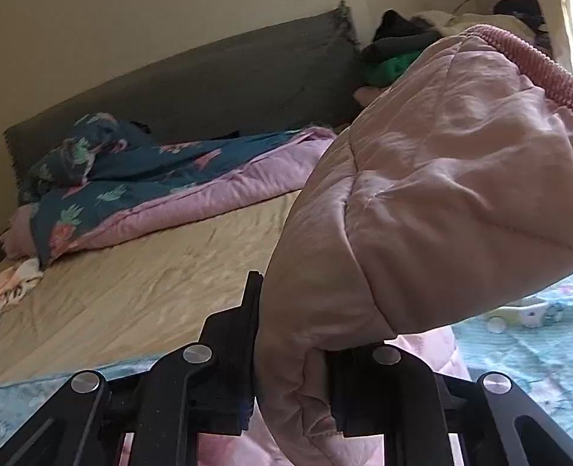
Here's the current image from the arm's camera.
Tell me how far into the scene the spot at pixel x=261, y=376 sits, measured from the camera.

8.3 centimeters

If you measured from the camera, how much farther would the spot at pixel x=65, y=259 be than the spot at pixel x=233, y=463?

84.8 centimeters

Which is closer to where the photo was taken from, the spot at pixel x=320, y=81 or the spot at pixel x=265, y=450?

the spot at pixel x=265, y=450

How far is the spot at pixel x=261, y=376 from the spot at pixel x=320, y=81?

184.8 centimeters

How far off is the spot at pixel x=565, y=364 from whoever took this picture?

32.9 centimeters

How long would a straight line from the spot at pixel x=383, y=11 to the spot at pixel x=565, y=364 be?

210.1 centimeters

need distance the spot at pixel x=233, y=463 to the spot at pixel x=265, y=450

4.0 centimeters

